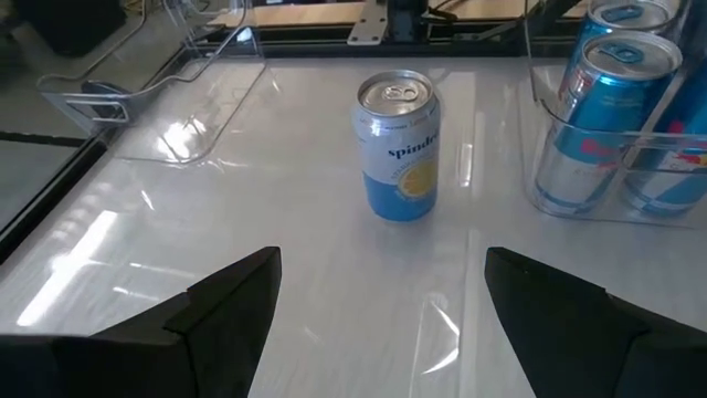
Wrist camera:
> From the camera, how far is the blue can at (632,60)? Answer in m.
0.216
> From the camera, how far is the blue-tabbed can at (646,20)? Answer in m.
0.244
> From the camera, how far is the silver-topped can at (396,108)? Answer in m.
0.245
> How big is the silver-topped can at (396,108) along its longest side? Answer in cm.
12.6
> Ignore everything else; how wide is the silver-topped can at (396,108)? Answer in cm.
6.0
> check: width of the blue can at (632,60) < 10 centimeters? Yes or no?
Yes.
